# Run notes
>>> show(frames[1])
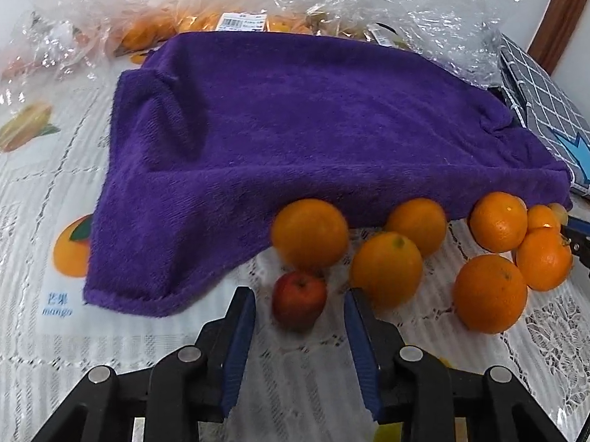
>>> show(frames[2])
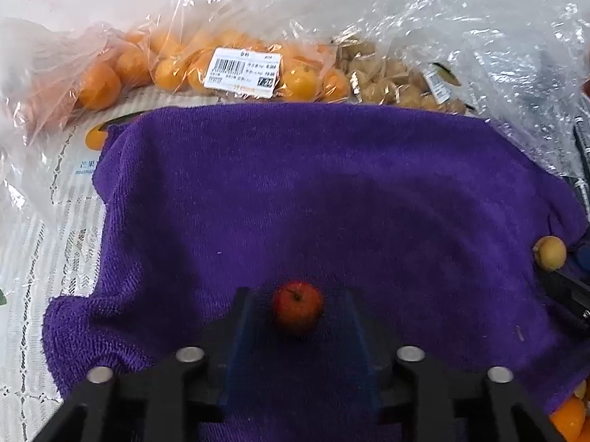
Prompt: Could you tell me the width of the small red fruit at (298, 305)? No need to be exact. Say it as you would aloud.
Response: two centimetres

